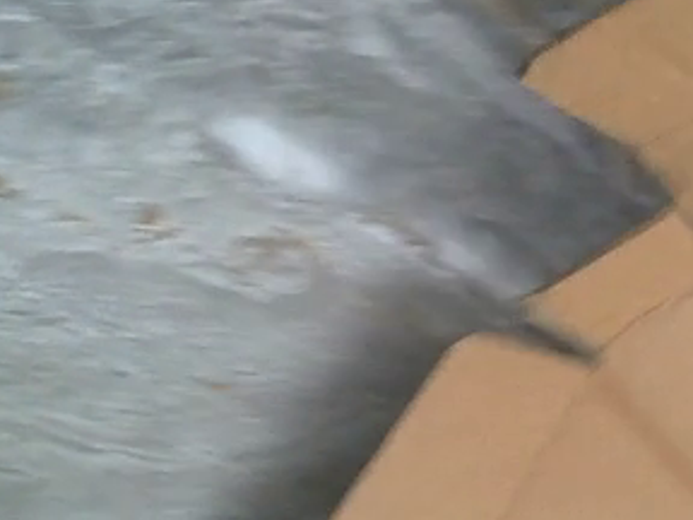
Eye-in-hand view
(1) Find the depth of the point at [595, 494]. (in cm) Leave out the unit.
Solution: 26.6
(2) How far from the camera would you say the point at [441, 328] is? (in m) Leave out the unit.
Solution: 0.252
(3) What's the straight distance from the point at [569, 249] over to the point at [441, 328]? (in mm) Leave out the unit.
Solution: 50
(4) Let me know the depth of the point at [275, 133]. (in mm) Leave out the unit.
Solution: 233
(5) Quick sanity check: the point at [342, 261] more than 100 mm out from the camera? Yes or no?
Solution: yes
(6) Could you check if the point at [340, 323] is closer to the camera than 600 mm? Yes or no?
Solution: yes
